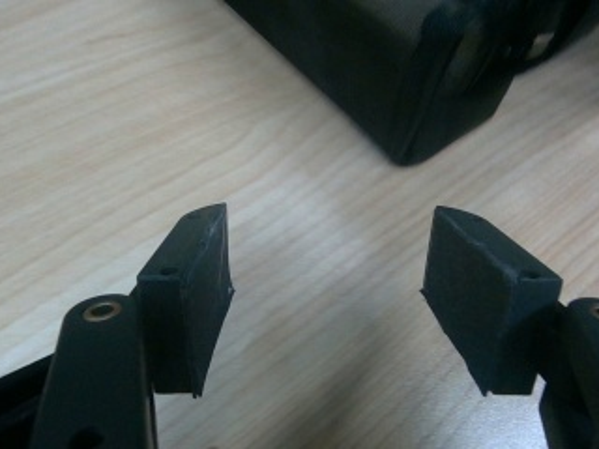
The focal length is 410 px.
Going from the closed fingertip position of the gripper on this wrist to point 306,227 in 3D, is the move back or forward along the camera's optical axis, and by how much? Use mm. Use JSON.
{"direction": "forward", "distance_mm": 28}

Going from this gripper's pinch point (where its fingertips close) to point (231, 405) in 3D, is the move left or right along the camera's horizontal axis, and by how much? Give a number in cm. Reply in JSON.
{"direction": "left", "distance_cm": 2.7}

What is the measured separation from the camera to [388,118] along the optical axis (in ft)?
0.461

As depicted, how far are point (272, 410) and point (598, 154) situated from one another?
151 millimetres

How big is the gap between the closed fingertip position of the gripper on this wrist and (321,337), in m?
0.028

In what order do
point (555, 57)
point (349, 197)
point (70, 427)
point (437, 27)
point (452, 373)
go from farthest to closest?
point (555, 57) > point (349, 197) > point (452, 373) > point (437, 27) > point (70, 427)

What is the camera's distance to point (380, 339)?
122 millimetres

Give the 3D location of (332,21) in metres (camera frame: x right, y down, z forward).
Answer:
(0.011, -0.070, 0.140)

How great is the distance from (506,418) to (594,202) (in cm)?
8.4

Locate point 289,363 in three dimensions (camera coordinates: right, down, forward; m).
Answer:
(-0.003, 0.041, 0.118)

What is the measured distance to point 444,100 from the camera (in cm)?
11.7

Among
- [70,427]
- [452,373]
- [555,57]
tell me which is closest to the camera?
[70,427]

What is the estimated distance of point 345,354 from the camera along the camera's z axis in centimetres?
12.0

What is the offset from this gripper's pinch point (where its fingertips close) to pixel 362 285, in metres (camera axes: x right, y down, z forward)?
(0.012, 0.012, 0.017)

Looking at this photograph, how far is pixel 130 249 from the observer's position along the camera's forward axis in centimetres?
13.7

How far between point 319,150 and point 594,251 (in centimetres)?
10.0

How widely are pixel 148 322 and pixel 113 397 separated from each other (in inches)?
0.82

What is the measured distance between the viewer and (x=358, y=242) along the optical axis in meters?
0.138

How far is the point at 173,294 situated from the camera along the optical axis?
68 millimetres

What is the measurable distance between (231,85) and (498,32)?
0.110m

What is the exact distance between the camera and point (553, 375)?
69 mm

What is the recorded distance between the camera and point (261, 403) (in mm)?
113

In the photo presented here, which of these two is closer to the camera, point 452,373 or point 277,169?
point 452,373

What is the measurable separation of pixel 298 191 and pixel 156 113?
0.072 m

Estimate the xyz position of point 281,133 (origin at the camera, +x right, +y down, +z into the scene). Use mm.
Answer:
(-7, -36, 163)

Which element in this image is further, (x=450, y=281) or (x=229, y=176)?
(x=229, y=176)
